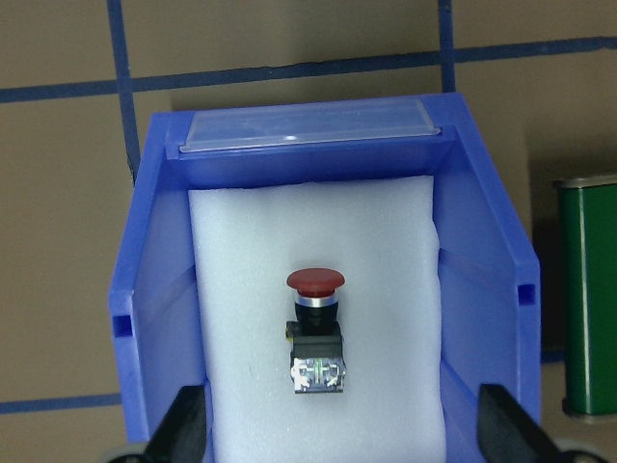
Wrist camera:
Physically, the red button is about 4 centimetres in length.
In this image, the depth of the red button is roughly 28 centimetres.
